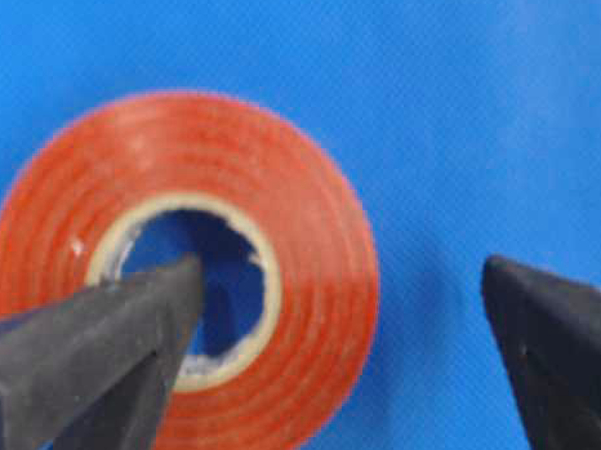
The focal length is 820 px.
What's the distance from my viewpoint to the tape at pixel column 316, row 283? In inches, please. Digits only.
6.1
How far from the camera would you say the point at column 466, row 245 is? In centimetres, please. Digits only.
17.8
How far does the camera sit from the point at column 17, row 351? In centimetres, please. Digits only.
10.7
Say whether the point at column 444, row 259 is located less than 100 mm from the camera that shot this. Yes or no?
no
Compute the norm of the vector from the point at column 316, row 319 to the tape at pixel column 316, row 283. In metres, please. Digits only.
0.007
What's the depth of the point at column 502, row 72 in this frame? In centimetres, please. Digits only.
17.7
